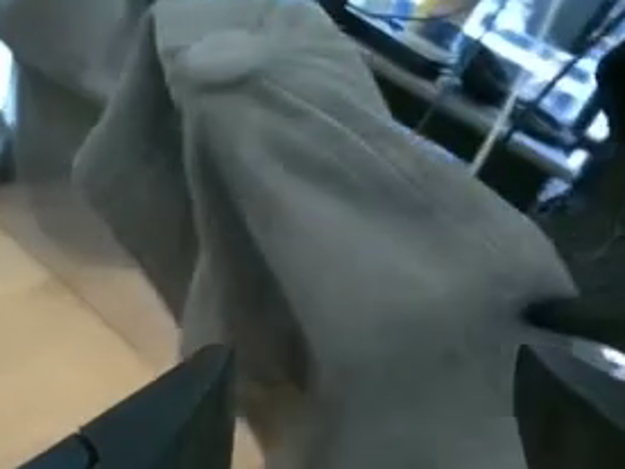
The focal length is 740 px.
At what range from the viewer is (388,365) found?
6.83 inches

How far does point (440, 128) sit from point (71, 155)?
0.655 m

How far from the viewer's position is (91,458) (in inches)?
2.76

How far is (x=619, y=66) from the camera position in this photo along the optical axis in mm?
279

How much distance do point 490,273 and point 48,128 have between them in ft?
1.146

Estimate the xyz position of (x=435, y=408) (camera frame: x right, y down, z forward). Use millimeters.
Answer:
(30, 42, 177)

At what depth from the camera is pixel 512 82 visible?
1.108 meters

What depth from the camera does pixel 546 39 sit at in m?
1.094

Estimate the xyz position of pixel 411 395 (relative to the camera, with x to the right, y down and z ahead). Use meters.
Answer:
(0.023, 0.038, 0.175)

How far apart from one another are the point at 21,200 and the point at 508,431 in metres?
0.402

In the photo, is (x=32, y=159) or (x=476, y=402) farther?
(x=32, y=159)

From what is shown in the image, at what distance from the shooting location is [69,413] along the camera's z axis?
0.380 metres

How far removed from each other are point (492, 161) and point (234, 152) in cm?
88.4

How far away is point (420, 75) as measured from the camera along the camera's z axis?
106.8cm

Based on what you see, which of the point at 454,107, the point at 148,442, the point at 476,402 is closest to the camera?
the point at 148,442

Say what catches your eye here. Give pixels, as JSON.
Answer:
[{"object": "hat", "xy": [329, 225]}]

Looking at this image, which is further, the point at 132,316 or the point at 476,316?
the point at 132,316

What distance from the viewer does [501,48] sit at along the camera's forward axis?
1153 mm
